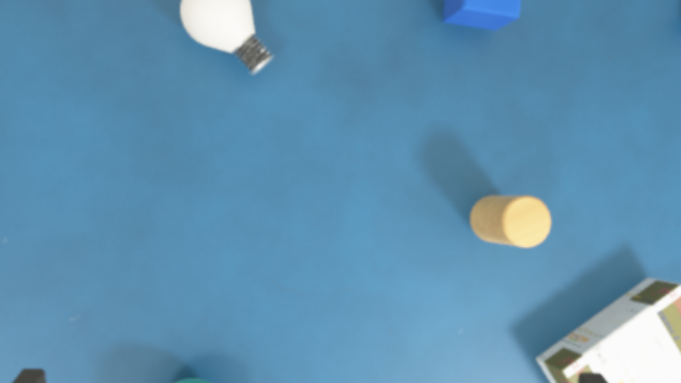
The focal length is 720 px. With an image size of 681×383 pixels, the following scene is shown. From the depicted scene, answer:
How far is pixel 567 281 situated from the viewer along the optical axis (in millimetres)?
374

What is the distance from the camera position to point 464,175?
1.193ft

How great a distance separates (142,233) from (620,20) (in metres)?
0.265

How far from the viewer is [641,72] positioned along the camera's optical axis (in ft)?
1.259

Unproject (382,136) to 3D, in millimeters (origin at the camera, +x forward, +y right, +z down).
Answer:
(355, 20, -27)

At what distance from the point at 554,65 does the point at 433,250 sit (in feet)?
0.372

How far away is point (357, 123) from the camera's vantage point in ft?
1.157

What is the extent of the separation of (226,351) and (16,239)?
0.109 metres

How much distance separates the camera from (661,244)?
1.264 feet

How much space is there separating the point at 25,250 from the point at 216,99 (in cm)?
11.1

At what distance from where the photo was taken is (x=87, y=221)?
32.6 centimetres

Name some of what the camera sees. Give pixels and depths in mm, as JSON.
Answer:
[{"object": "box", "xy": [655, 366], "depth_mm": 354}, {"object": "cylinder", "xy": [511, 220], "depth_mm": 326}, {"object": "bulb", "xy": [223, 19], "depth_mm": 310}]

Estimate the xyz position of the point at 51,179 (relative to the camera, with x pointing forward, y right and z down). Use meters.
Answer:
(0.323, -0.132, -0.005)

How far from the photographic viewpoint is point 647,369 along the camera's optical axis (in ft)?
1.159

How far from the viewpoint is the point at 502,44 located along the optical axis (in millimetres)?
368
